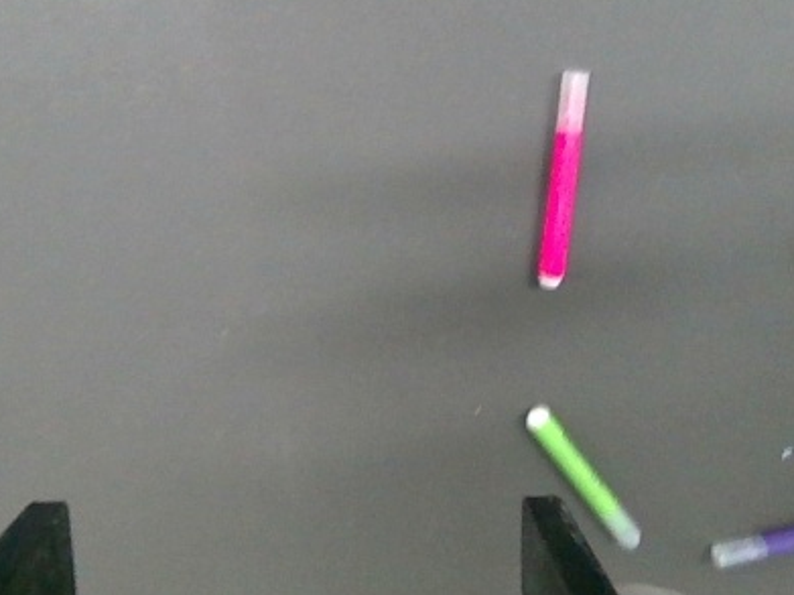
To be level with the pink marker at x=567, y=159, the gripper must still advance 317mm.
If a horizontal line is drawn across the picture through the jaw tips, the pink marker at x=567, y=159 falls above it.
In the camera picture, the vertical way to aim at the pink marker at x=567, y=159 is up.
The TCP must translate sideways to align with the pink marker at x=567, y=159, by 141mm right.
